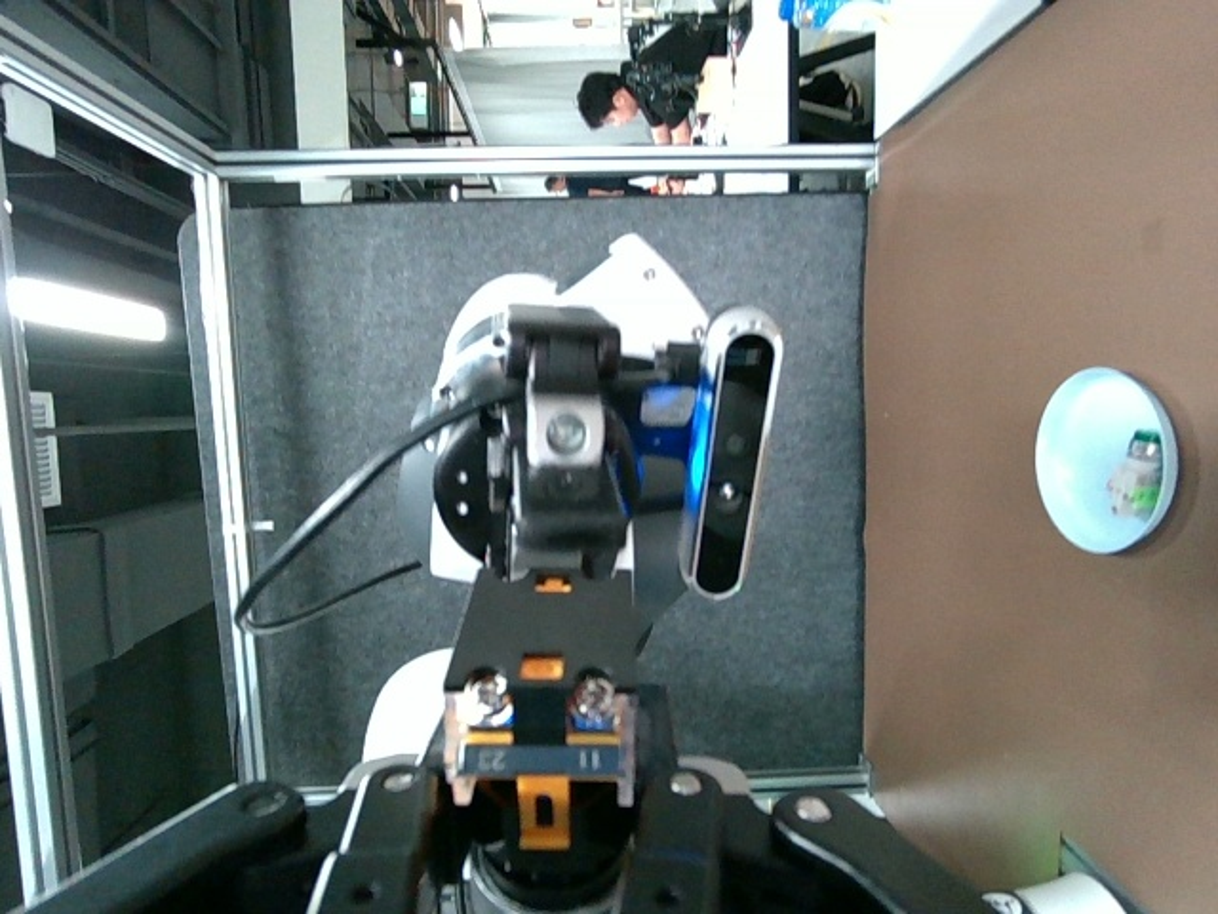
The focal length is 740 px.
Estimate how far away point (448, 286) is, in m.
1.370
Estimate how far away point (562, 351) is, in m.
0.198
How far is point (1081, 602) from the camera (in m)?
0.791
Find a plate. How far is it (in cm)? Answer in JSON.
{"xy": [1106, 438], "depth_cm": 72.4}
